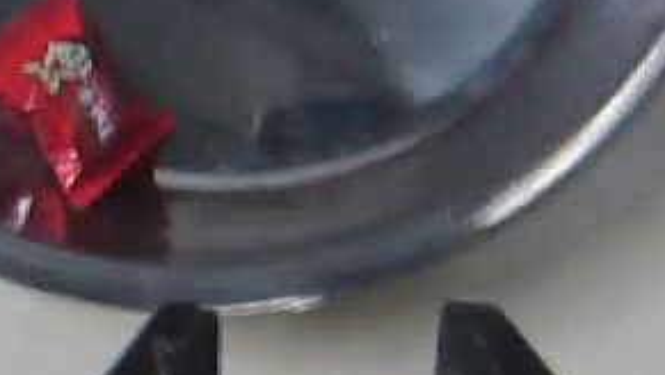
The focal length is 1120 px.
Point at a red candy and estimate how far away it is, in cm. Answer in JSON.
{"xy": [44, 69], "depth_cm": 24.5}
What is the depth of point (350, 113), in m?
0.26
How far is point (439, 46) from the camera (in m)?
0.26
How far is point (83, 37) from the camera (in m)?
0.25
